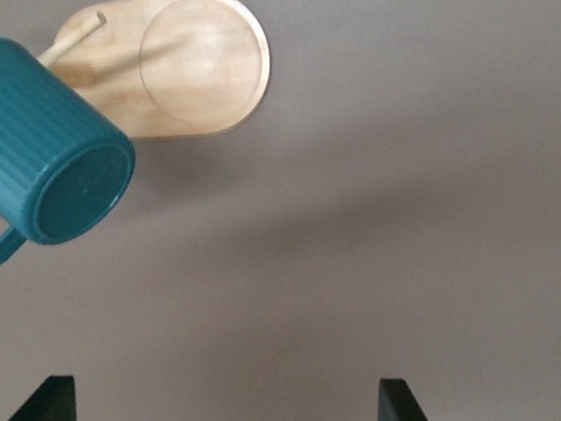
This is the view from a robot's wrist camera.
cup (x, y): (13,148)
